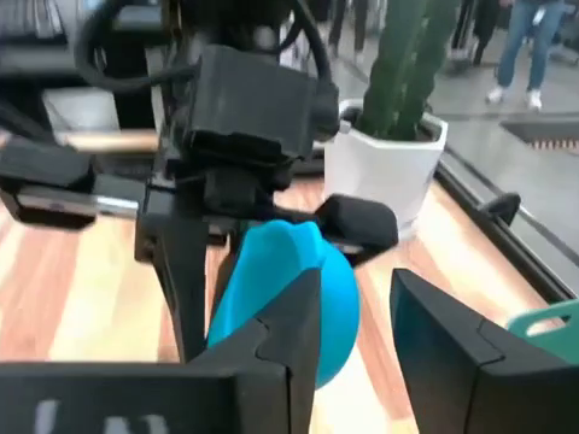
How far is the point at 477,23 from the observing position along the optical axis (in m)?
4.07

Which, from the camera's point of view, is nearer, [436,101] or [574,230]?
[574,230]

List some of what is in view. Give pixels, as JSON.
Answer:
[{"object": "blue cup", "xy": [339, 309]}]

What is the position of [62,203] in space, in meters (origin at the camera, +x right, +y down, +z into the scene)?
(-0.106, -0.006, 0.190)

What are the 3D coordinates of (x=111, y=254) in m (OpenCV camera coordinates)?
(-0.199, 0.043, 0.453)

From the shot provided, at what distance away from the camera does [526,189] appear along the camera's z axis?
2.30 meters

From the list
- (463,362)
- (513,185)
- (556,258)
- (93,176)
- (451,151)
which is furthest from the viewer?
(451,151)

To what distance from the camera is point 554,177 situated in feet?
8.03

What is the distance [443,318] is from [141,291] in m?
0.39

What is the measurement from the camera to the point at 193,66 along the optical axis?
18.7 cm

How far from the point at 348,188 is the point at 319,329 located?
36.7 centimetres

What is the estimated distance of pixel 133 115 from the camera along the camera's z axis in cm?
90.4

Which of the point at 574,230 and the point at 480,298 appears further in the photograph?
the point at 574,230

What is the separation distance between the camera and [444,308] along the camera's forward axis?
0.252 ft

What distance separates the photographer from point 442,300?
0.08m

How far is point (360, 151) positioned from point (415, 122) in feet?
0.23

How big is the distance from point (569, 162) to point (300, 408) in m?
3.29

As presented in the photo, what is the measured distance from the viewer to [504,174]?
2.45 m
